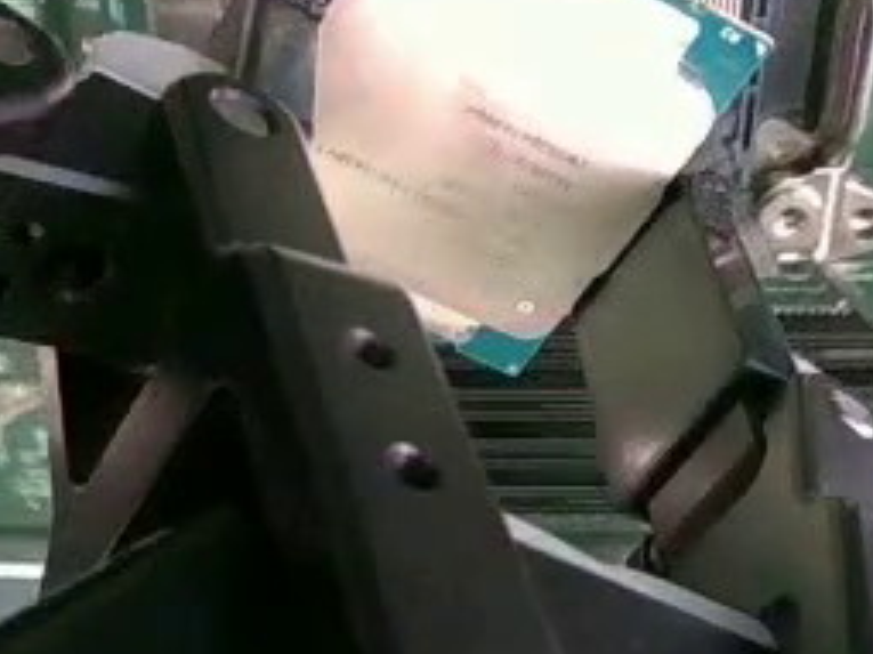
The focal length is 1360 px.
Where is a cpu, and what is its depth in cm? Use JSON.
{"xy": [522, 97], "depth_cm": 14.7}
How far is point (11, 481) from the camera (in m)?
0.227
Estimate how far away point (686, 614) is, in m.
0.090
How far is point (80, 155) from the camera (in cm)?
10.8
